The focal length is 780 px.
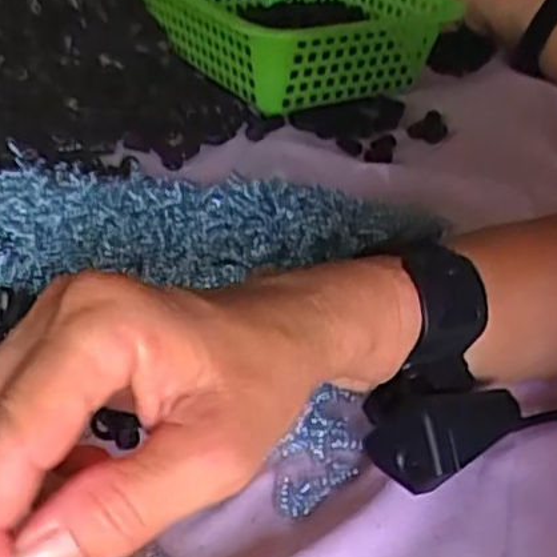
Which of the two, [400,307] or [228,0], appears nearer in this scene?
[400,307]

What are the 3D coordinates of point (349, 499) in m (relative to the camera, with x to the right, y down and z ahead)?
(0.029, 0.090, 0.319)

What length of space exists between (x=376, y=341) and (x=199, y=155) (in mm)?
330

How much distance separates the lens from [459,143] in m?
0.626

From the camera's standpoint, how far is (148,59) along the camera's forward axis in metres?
0.667

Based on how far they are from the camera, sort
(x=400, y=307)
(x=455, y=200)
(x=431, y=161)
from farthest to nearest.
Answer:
(x=431, y=161) → (x=455, y=200) → (x=400, y=307)

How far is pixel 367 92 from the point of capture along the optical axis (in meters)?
0.658

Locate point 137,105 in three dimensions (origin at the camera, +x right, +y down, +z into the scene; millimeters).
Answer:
(-112, -138, 618)

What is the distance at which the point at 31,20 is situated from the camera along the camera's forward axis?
617 millimetres

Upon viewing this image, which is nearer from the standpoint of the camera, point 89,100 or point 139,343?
point 139,343

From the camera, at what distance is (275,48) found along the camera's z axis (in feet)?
1.858

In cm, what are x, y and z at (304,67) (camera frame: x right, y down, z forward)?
(1.9, -16.0, 59.5)

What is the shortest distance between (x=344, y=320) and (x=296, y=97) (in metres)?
0.379

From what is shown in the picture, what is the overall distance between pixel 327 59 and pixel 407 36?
80 millimetres

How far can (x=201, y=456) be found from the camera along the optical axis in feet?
0.686

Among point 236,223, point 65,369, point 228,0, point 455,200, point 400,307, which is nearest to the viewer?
point 65,369

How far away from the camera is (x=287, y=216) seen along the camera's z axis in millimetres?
450

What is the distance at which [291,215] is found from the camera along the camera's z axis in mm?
451

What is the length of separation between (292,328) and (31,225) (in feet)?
0.740

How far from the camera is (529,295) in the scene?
337mm

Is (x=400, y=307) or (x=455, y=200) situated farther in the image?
(x=455, y=200)

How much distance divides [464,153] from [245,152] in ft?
0.555

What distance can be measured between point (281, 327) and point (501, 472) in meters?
0.154
